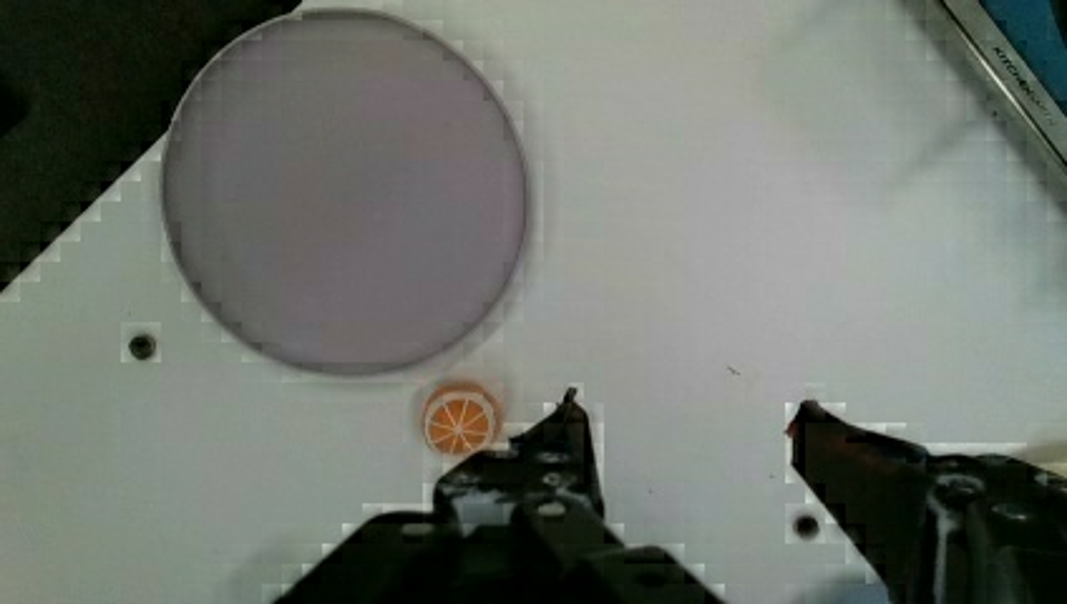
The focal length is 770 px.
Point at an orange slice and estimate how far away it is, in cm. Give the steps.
Pixel: (459, 419)
Edges: (421, 419), (502, 419)
Size in the image = 502 - 421 = 81 px
True size ≈ 5.3 cm
Distance from the camera = focal length × true size / size in the image = 770 × 5.3 / 81 = 50.4 cm
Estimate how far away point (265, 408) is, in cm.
51.1
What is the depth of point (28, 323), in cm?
50.4
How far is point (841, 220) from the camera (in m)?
0.526
